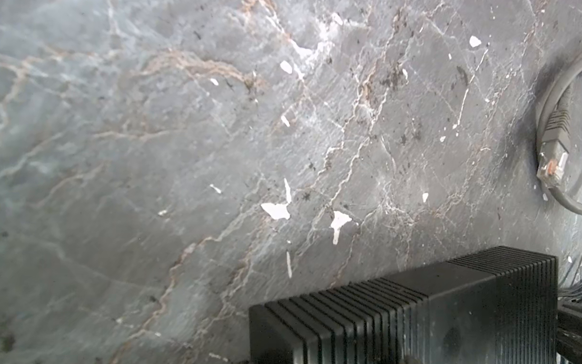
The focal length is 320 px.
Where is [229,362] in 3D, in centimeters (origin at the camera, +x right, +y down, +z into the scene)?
(-1.8, 5.0, 9.5)

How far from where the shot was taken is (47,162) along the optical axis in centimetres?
7.8

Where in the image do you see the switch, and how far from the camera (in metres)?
[440,304], 0.098 metres

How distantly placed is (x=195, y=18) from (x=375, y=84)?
0.211 ft

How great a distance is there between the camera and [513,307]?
0.384ft

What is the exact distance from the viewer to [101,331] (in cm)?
8.2

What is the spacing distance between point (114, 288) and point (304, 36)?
0.087 metres

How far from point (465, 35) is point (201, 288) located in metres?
0.150

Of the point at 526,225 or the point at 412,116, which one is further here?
the point at 526,225

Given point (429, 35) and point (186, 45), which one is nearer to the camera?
point (186, 45)

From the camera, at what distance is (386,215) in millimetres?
122

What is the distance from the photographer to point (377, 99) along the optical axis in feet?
0.396

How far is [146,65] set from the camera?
87mm

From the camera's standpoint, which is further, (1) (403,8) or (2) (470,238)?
(2) (470,238)

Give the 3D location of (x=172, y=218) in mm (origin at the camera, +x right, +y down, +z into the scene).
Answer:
(-31, 9, 89)

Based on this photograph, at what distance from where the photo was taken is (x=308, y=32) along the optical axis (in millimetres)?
108

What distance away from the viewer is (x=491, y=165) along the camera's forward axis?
15.5 centimetres

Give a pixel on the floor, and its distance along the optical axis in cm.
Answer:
(118, 127), 8.4 cm

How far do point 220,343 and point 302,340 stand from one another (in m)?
0.029
